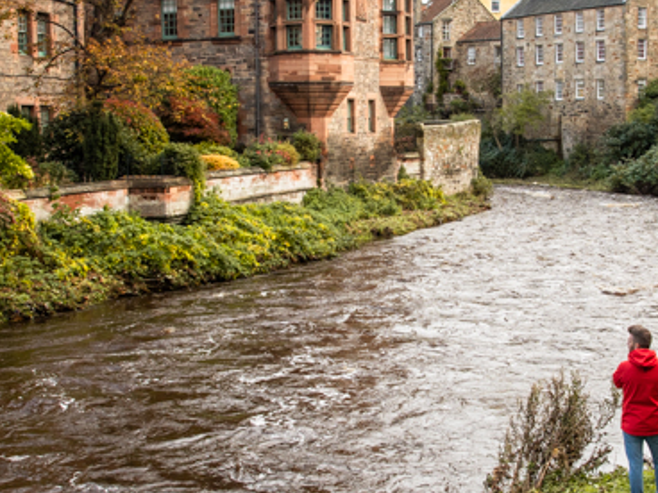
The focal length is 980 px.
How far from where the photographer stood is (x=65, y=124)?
25.3 metres

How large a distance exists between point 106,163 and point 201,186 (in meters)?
2.73

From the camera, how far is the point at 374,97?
3732 cm

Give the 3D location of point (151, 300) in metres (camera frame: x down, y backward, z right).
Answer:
(1.17, -21.70, -3.81)

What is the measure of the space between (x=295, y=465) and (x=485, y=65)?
59075mm

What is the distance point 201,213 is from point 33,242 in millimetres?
6168

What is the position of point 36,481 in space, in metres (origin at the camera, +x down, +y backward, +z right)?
(2.64, -11.44, -3.26)

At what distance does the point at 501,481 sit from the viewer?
10.1 meters

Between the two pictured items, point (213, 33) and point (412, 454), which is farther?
point (213, 33)

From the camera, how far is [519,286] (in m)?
22.9

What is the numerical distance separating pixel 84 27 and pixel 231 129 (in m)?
5.77

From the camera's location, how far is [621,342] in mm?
16879

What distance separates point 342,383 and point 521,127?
48267 millimetres

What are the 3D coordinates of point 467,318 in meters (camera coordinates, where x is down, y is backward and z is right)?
(1.45, -19.55, 2.79)

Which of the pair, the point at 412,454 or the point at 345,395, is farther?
the point at 345,395

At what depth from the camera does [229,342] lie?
1784 cm

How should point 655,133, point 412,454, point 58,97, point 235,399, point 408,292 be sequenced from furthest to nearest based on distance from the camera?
point 655,133 > point 58,97 > point 408,292 > point 235,399 > point 412,454

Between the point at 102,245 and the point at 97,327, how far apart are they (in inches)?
161

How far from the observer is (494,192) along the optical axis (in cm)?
5208

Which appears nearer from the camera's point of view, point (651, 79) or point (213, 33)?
point (213, 33)

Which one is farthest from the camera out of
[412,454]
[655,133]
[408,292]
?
[655,133]

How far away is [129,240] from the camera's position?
23220 mm

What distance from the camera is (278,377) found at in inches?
610
